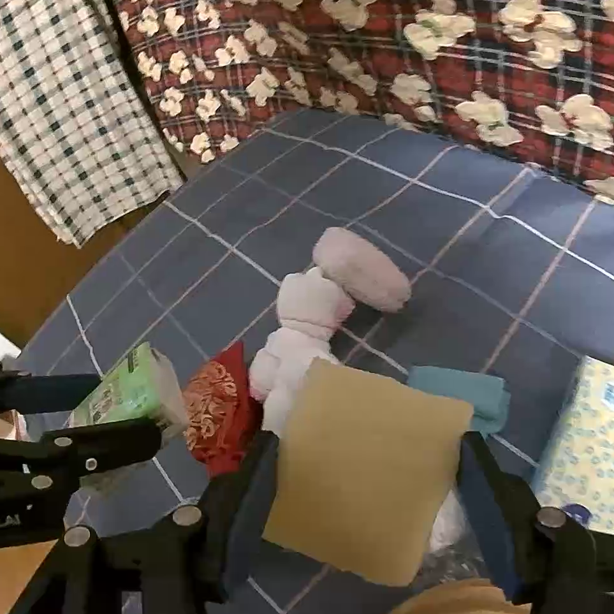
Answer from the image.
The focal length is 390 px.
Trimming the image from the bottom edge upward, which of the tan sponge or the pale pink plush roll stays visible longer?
the pale pink plush roll

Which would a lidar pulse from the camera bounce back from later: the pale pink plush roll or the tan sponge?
the pale pink plush roll

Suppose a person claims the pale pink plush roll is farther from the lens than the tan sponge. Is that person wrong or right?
right

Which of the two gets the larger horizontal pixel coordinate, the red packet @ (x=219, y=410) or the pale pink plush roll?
the pale pink plush roll

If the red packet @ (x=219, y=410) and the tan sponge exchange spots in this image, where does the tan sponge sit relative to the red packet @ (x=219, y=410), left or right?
left

